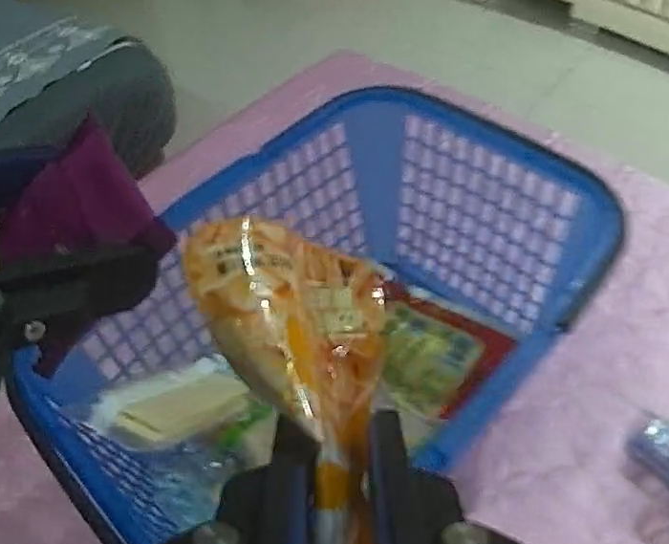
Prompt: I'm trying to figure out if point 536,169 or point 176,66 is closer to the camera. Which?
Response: The closer one is point 536,169.

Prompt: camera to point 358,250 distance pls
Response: The camera is 0.390 m from point 358,250.

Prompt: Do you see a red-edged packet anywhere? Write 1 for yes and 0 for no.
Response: 1

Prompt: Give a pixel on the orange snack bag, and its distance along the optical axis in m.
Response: 291,315, 0.114 m

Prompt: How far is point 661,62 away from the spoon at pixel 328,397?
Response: I don't see a spoon.

